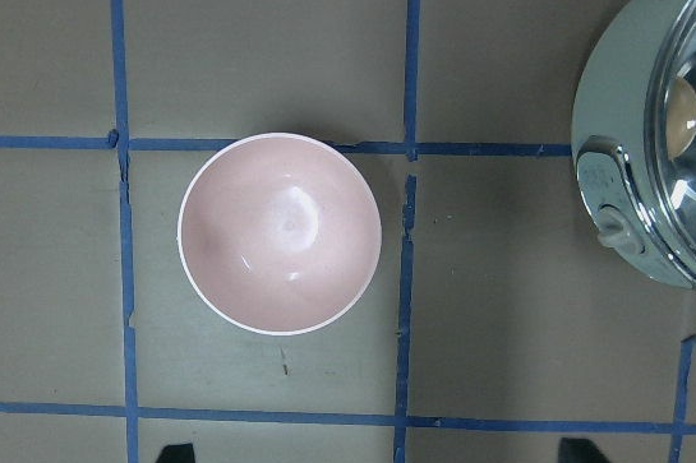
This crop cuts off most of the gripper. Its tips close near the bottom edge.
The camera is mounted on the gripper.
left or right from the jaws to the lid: right
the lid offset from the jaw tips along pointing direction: 265 mm
